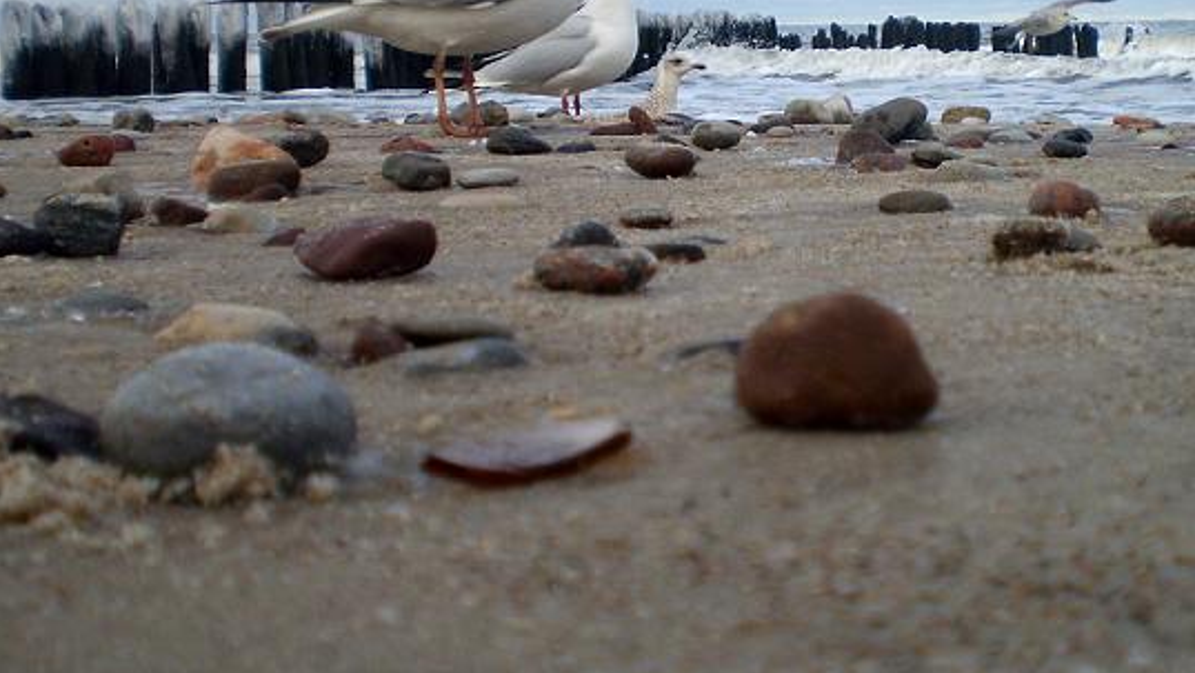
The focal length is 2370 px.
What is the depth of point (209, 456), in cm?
60.4
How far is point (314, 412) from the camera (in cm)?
61.7
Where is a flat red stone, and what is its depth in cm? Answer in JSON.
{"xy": [529, 451], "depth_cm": 62.1}
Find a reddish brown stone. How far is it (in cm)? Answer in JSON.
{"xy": [836, 367], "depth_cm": 64.0}
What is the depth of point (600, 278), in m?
0.884
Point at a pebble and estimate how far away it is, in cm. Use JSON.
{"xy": [227, 412], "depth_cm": 60.7}
